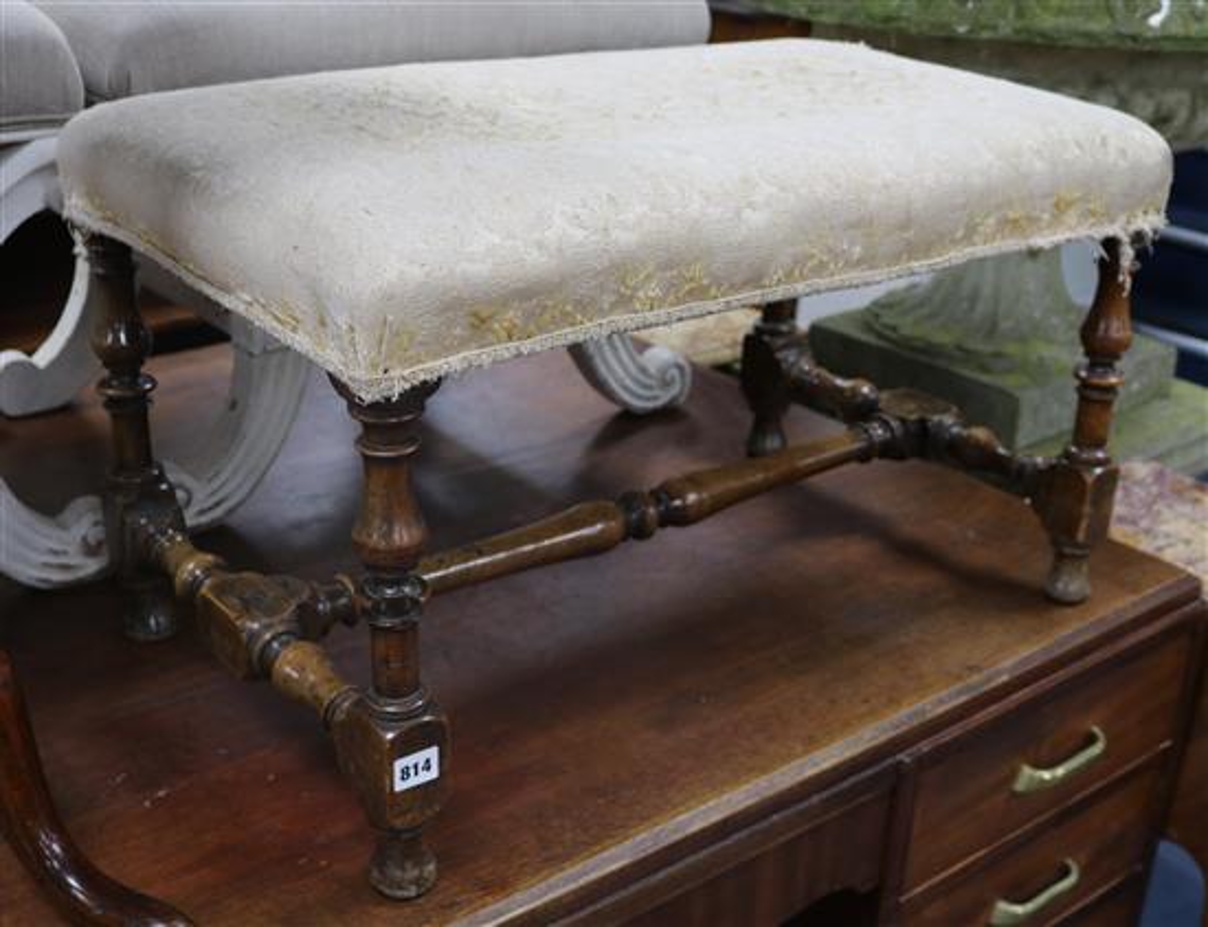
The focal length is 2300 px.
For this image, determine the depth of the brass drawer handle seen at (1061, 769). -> 2.1 meters
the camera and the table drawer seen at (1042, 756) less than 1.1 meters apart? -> no
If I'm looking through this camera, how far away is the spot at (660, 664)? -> 2.0 meters
